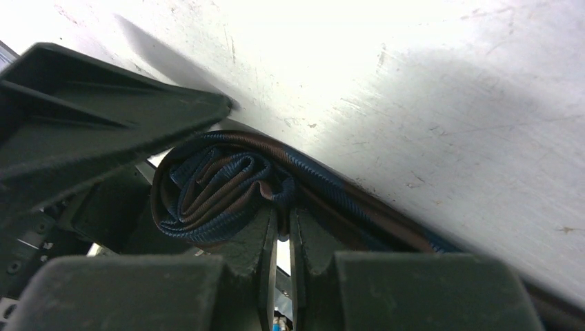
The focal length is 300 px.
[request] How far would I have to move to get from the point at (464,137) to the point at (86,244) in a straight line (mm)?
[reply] Straight line: 188 mm.
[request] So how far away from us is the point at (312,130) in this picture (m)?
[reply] The point at (312,130) sits about 0.104 m away.
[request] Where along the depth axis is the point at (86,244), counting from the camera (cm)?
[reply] It's about 16.4 cm away.
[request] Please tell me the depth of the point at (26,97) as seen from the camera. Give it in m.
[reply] Looks like 0.112 m.
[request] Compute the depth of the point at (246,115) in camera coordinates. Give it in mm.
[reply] It's about 126 mm away.
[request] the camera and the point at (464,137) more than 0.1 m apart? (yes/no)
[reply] No
